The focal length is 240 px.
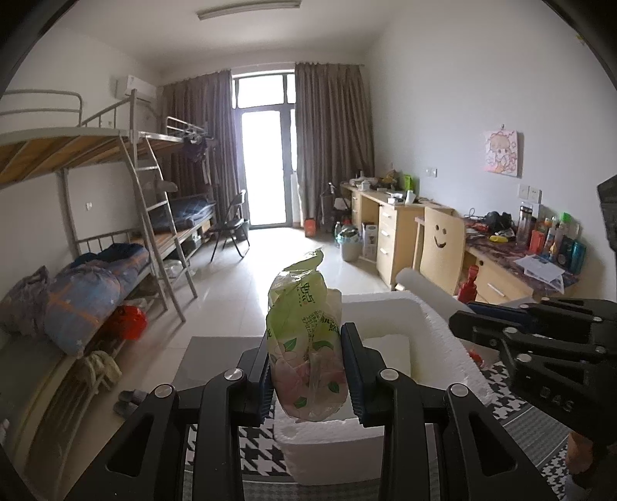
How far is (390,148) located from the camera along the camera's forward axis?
2.673 metres

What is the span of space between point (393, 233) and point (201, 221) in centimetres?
234.2

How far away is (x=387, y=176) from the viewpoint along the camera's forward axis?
2598 millimetres

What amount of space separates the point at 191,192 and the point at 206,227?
0.763 metres

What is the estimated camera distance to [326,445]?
12.1cm

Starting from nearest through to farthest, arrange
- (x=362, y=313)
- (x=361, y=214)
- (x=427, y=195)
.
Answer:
(x=362, y=313)
(x=427, y=195)
(x=361, y=214)

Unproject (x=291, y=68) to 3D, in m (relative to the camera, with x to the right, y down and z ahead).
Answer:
(-0.293, -3.046, 2.661)

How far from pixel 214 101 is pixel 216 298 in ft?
9.631

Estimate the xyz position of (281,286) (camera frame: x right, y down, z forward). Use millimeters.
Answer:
(-13, 8, 106)

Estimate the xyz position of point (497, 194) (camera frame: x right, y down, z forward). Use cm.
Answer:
(123.7, -49.1, 115.4)

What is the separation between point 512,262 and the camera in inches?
27.91

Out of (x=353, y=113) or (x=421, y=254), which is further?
(x=353, y=113)

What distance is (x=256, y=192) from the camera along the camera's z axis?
3554 millimetres

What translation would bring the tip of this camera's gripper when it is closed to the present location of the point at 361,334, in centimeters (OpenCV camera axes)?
(6.2, 4.6, 14.7)

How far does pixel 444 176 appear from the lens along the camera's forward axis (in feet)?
5.653

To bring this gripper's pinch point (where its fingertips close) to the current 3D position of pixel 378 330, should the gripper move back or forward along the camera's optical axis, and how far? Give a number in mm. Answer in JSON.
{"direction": "forward", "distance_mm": 146}

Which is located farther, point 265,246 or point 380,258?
point 265,246

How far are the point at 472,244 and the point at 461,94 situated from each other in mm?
1358

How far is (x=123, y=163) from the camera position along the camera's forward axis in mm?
2094

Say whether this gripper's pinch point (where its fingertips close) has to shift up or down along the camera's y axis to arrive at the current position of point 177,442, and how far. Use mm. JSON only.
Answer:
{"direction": "down", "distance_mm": 20}

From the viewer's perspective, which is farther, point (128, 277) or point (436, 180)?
point (436, 180)

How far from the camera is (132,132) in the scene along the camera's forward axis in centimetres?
113.1

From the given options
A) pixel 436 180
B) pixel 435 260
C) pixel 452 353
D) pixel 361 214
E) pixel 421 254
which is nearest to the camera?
pixel 452 353

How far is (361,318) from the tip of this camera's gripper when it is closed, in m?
0.154

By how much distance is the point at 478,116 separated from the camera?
1104mm

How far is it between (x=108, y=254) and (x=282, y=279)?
1943 mm

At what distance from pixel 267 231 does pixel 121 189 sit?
2.303 metres
